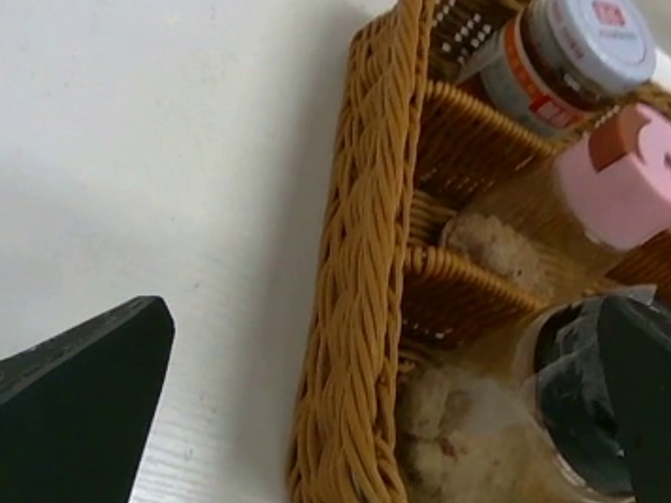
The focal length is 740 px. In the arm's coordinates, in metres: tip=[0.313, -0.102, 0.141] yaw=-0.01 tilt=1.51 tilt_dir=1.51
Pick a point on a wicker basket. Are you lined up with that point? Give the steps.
Wicker basket: at (394, 208)
Spot straight below the gripper: (154, 471)
Offset right in the image ≈ 0.045 m
Offset up in the image ≈ 0.083 m
Image right, in the arm's axes = (cos(yaw), sin(yaw)) = (cos(-0.01), sin(-0.01)) = (1.000, -0.010)
Image up, in the arm's axes = (-sin(yaw), cos(yaw)) = (0.010, 1.000)
Move = offset right * image right + offset up * image up = 0.045 * (1.000, -0.010) + 0.083 * (0.010, 1.000) = (0.046, 0.083) m
Goal = tip + move = (0.313, -0.102) + (0.046, 0.083) = (0.359, -0.019) m
Distance to move = sqrt(0.046^2 + 0.083^2) = 0.095 m
Lined up (within 0.02 m)? 0.095 >= 0.02, so no
